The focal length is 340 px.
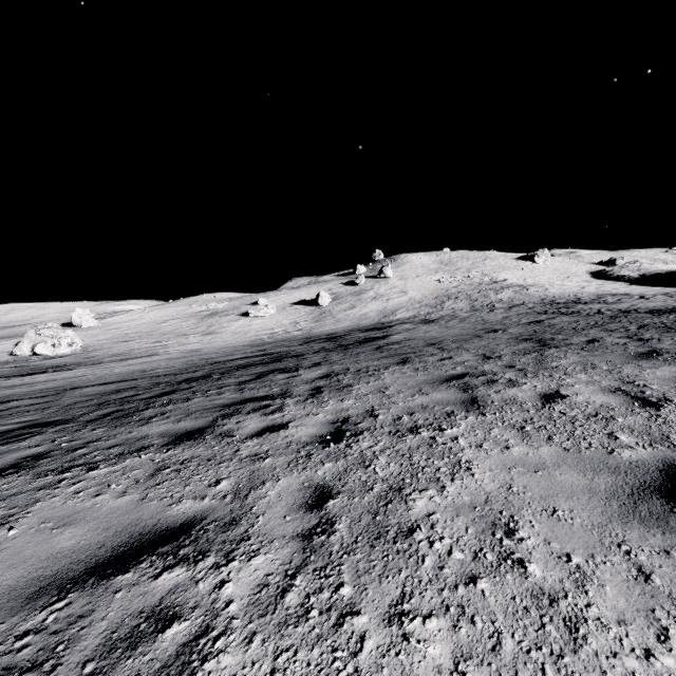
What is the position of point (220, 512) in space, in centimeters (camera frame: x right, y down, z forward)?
(-98, 146, 282)

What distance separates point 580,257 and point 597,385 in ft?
307

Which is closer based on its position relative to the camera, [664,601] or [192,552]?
[664,601]

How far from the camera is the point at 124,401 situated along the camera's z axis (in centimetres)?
788

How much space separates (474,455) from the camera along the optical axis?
3406 millimetres

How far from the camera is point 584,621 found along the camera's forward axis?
1.69 m

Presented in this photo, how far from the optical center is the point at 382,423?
4559mm

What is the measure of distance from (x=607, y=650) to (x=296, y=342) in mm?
22409

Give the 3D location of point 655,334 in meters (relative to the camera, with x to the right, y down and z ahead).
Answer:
(8.77, -0.10, 9.34)

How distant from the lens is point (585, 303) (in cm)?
2530

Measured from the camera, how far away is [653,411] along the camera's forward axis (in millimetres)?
4137

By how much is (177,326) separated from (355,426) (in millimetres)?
42975

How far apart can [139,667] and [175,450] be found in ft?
9.34

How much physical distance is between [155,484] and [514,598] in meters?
3.22

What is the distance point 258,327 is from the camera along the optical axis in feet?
135

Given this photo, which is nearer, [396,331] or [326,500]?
[326,500]

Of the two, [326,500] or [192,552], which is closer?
[192,552]

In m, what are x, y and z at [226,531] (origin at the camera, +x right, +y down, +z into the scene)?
(-0.84, 1.47, 2.56)

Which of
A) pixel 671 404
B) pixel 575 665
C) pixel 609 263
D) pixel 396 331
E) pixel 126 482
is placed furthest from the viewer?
pixel 609 263

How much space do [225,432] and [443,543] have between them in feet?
11.2

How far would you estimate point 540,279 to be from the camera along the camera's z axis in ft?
184

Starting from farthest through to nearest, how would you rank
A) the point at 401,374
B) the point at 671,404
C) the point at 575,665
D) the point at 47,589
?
the point at 401,374
the point at 671,404
the point at 47,589
the point at 575,665

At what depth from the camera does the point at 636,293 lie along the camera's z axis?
99.6 feet
